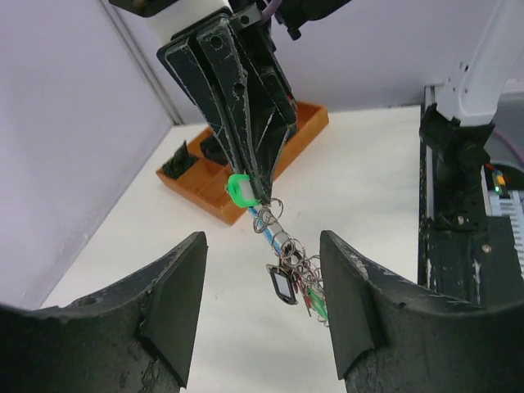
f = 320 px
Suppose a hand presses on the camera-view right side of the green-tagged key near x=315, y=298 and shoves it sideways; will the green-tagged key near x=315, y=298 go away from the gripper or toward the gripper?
toward the gripper
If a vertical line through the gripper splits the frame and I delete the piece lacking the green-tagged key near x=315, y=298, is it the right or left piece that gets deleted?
left
